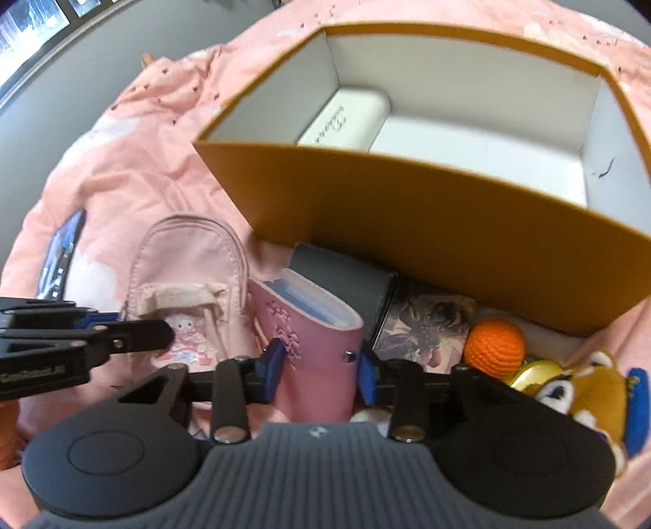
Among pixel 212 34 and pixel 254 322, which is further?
pixel 212 34

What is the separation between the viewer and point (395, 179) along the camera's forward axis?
0.136 m

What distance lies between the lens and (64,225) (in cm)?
24.9

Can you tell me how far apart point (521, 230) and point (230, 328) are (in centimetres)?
16.2

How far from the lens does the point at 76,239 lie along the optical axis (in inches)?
9.06

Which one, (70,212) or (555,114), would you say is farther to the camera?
(70,212)

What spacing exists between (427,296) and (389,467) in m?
0.167

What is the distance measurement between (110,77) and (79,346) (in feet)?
4.883

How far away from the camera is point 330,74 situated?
29.1 cm

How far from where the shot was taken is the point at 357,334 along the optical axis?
0.384 ft

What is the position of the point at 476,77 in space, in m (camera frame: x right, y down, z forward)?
(0.157, -0.199, 0.232)

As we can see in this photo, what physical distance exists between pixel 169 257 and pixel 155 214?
0.112 metres

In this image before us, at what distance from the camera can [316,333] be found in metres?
0.120

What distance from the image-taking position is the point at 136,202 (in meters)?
0.253

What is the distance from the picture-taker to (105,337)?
0.126m

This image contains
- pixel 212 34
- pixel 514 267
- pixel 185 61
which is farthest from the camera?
pixel 212 34

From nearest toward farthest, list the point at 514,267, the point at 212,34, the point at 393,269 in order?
the point at 514,267, the point at 393,269, the point at 212,34

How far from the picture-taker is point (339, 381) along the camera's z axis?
0.405 ft

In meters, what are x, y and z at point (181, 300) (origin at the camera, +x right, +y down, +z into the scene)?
(-0.081, 0.015, 0.163)

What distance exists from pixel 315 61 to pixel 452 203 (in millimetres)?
238

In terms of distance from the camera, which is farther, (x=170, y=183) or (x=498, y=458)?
(x=170, y=183)

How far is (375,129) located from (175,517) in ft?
1.102

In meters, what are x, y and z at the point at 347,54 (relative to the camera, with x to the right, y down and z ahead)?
(0.029, -0.244, 0.273)
